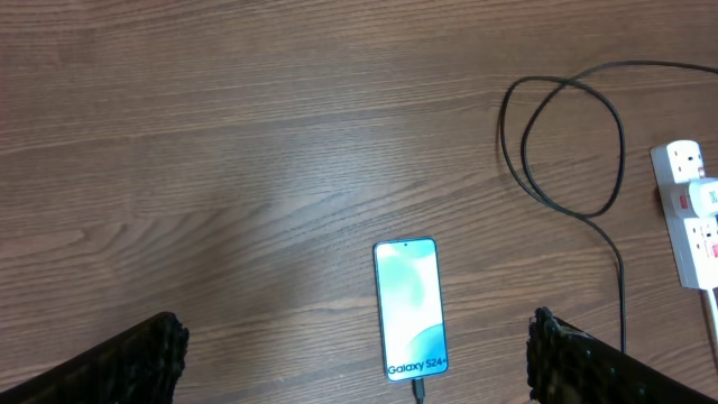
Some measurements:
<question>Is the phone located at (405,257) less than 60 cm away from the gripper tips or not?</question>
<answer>Yes.</answer>
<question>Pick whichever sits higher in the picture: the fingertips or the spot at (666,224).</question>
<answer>The spot at (666,224).</answer>
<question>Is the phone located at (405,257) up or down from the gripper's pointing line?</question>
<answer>Down.</answer>
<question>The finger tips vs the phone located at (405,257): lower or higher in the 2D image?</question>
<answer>Lower.</answer>
